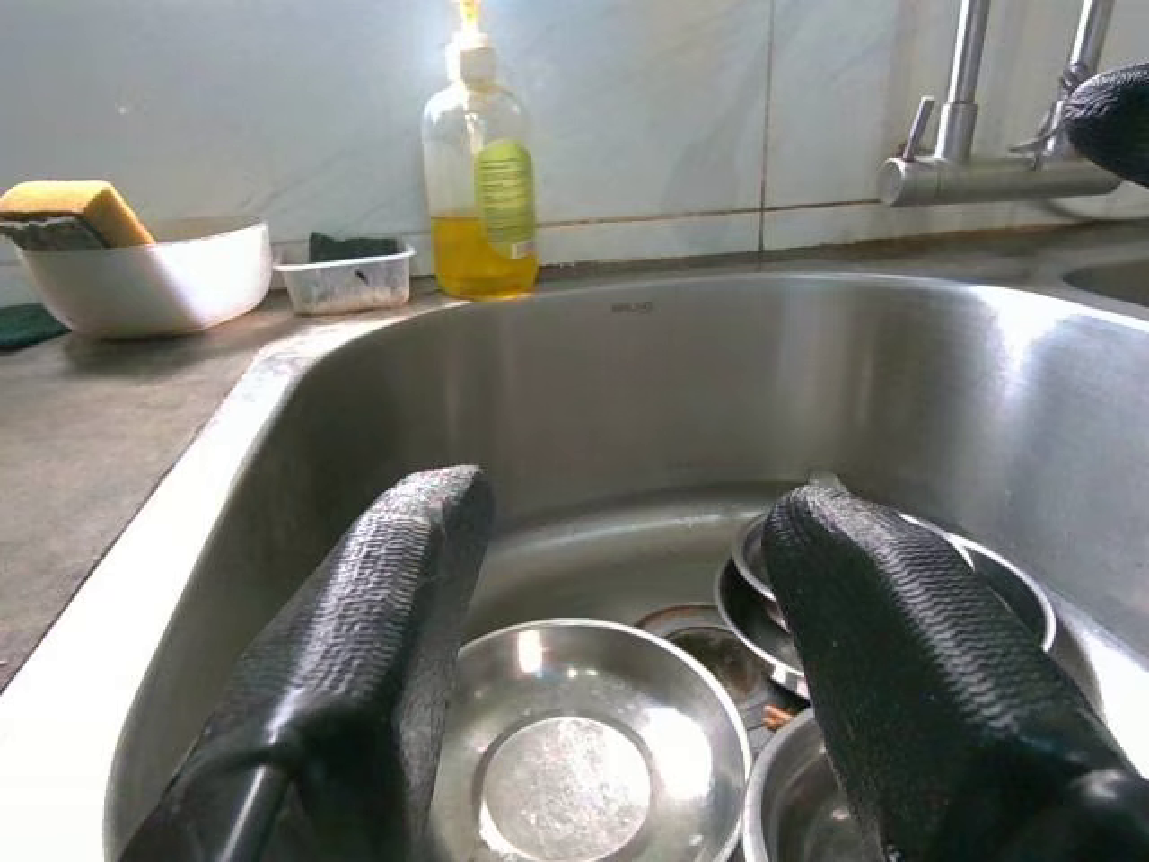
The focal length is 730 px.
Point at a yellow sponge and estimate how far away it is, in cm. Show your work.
Pixel: (45, 214)
Endpoints: (75, 182), (77, 247)
Apparent size = √((77 - 75)² + (247 - 182)²) = 65 px
True size ≈ 3.2 cm
Depth = focal length · true size / apparent size = 730 · 3.2 / 65 = 35.9 cm
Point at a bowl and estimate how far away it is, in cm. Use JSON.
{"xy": [205, 273], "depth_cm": 40.1}
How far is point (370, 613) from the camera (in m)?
0.064
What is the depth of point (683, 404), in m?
0.532
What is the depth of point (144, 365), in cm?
37.1
